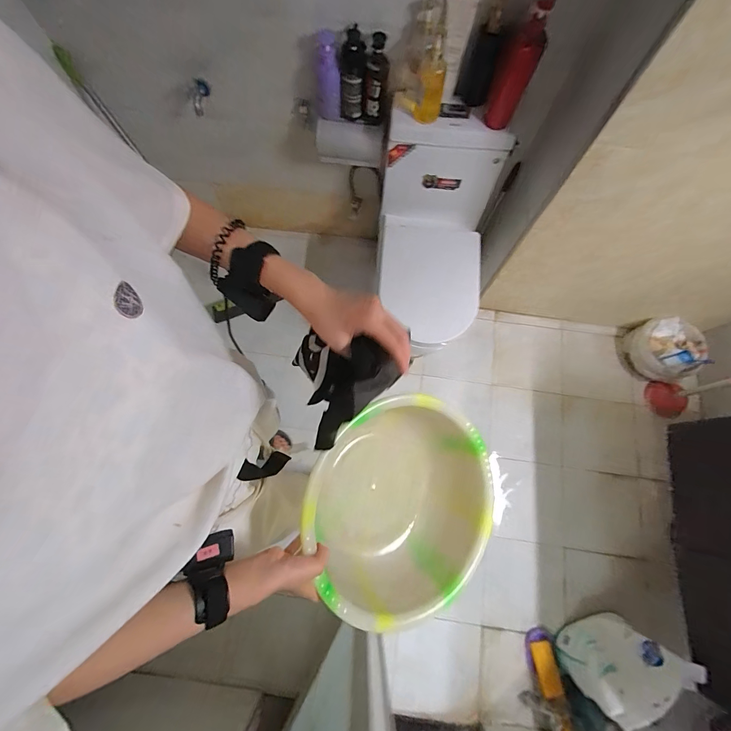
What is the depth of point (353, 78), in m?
0.93
